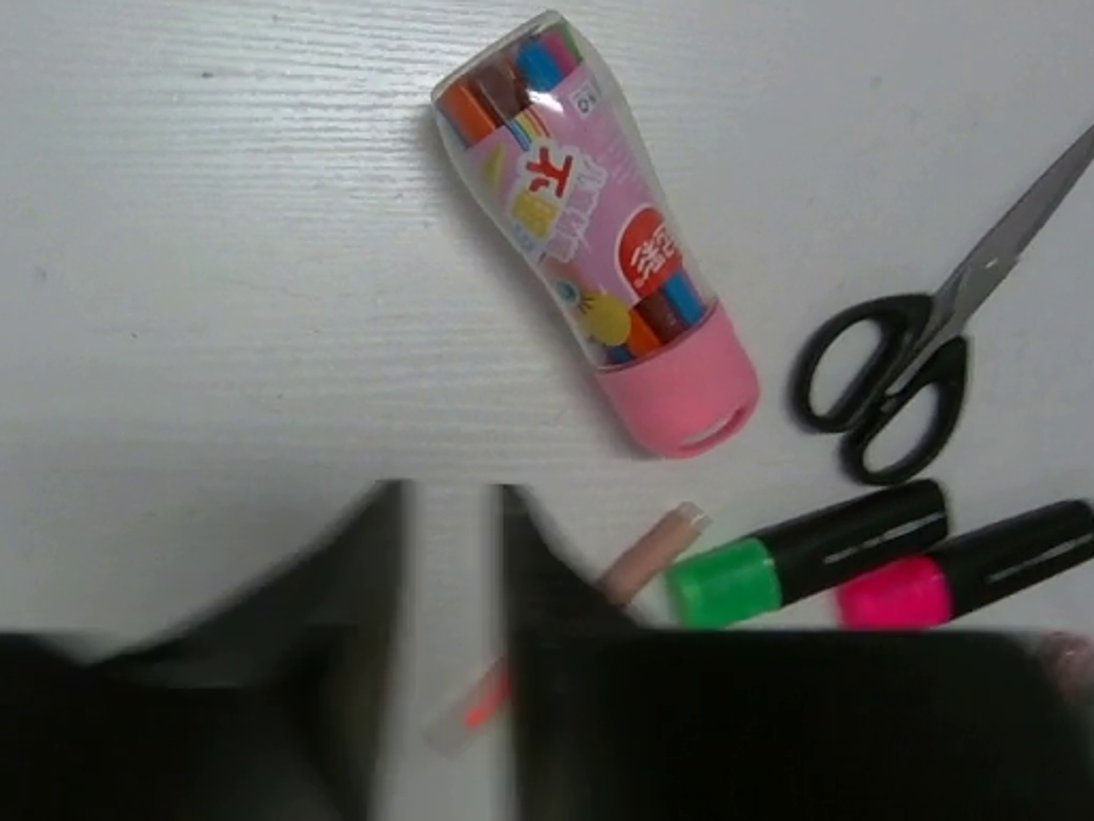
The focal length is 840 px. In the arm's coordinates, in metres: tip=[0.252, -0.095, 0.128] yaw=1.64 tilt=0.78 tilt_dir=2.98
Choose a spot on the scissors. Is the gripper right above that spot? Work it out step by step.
Scissors: pixel (924, 346)
Where the gripper would land: (381, 413)
Offset right in the picture ≈ 0.187 m
Offset up in the picture ≈ 0.020 m
Picture right, in the arm's axes = (cos(yaw), sin(yaw)) = (cos(1.64), sin(1.64)) = (-0.069, 0.998)
Picture up, in the arm's axes = (-sin(yaw), cos(yaw)) = (-0.998, -0.069)
Move = offset right * picture right + offset up * picture up = 0.187 * (-0.069, 0.998) + 0.020 * (-0.998, -0.069) = (-0.033, 0.185) m
Goal = tip + move = (0.252, -0.095) + (-0.033, 0.185) = (0.219, 0.090) m
Distance to move = sqrt((-0.033)^2 + 0.185^2) = 0.188 m
Lined up (within 0.02 m)? 0.188 >= 0.02, so no
